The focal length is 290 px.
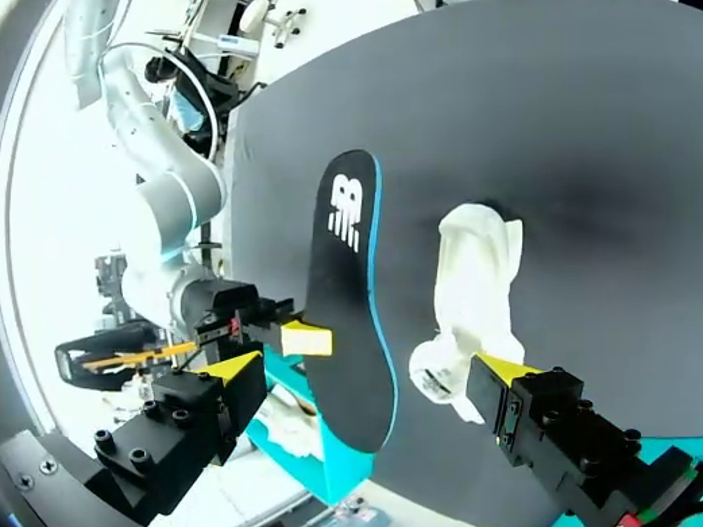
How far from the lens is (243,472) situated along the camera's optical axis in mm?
2301

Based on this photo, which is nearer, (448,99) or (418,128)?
(448,99)

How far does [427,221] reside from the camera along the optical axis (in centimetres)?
40.0

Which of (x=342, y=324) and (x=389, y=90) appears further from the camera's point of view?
(x=389, y=90)

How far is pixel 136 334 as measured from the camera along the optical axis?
1.787m

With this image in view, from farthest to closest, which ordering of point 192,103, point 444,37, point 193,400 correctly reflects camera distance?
point 192,103, point 444,37, point 193,400

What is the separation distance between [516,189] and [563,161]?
2.97 inches

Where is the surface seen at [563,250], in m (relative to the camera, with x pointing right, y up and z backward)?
(0.254, 0.013, -0.274)

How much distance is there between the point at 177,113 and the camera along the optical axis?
1476mm

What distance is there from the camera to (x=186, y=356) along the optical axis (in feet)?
8.347

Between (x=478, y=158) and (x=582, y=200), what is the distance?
15.0 cm

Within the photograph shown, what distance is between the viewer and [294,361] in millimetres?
535

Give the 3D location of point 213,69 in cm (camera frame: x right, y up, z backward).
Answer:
(-168.5, 226.2, -251.6)

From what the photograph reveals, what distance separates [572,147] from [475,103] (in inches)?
5.87

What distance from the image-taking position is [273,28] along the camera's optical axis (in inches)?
78.50

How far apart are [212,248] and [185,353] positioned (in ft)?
3.828

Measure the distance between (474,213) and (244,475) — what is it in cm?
332.9

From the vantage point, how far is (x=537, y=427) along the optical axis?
4.9cm

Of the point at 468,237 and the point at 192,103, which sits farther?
the point at 192,103

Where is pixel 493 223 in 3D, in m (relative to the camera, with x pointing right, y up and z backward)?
(0.144, 0.040, -0.264)

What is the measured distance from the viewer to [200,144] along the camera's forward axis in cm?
204.5

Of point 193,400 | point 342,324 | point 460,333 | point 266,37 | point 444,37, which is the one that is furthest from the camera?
point 266,37

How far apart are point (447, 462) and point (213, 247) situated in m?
2.946
